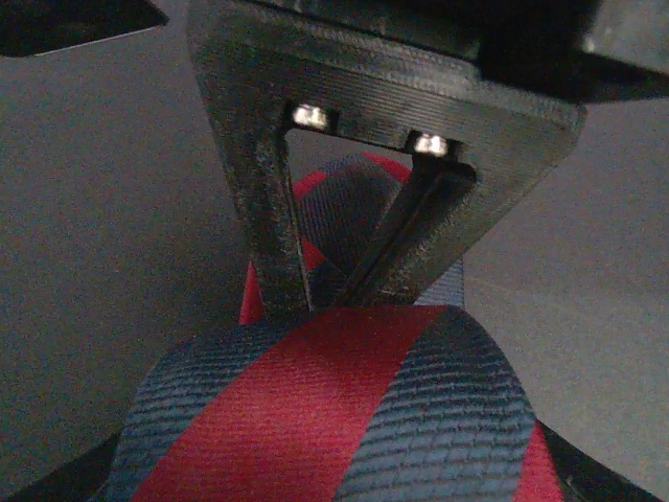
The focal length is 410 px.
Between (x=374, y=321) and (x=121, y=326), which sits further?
(x=121, y=326)

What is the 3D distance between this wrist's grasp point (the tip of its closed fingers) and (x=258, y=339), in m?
0.032

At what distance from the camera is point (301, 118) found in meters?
0.064

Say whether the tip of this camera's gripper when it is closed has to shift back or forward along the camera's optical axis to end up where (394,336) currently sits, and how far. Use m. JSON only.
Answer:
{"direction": "back", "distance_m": 0.027}

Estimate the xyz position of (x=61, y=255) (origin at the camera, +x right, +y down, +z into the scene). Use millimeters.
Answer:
(-87, 0, 129)

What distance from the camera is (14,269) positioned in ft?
0.410

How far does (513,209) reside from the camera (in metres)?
0.152

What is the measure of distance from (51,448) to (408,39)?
0.390 ft

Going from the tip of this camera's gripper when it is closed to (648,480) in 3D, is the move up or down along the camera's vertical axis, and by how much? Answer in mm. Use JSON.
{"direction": "down", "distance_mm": 25}

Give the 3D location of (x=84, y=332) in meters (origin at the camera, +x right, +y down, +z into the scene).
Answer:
(-0.072, 0.022, 0.116)

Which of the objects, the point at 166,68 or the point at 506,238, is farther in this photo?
the point at 166,68

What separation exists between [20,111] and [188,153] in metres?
0.073

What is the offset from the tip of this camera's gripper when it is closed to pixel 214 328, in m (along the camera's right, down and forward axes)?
(-0.036, -0.011, 0.024)

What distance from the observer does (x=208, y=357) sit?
0.071 metres

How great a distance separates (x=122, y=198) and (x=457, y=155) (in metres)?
0.121

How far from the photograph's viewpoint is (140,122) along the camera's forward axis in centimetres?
16.5

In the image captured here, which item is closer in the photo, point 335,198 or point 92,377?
point 92,377

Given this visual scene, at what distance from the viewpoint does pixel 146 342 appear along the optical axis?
0.116m

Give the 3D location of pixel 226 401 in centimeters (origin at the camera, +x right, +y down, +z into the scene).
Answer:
(-1.6, 2.2, 6.2)

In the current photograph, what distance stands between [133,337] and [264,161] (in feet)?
0.252

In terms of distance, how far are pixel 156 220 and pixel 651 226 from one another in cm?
18.1

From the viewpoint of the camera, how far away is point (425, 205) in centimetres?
8.2

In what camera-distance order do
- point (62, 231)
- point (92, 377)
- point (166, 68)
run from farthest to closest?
point (166, 68) → point (62, 231) → point (92, 377)

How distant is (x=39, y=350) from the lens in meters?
0.112

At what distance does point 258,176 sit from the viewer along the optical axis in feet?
0.232

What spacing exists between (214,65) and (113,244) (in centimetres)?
9.6

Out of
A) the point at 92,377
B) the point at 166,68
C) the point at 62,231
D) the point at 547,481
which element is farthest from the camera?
the point at 166,68
